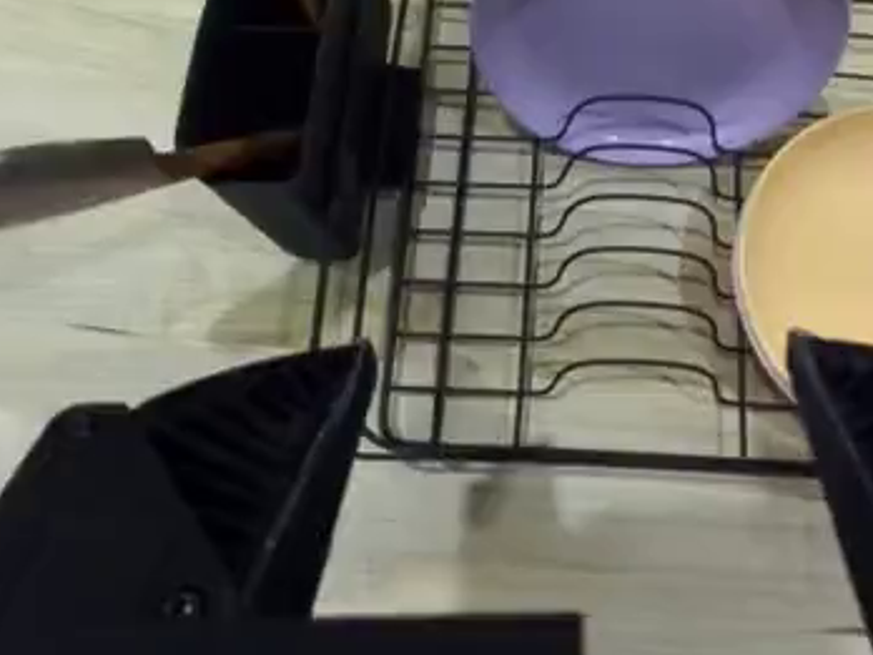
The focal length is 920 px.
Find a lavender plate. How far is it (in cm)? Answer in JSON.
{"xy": [661, 1], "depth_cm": 43.3}
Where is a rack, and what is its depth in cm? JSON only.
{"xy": [538, 289], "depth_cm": 47.9}
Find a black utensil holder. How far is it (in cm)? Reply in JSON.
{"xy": [287, 74], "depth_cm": 41.5}
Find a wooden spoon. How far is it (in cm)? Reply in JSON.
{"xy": [23, 184], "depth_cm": 25.2}
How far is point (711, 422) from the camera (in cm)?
46.3
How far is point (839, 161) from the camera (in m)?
0.466
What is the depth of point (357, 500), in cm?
44.1
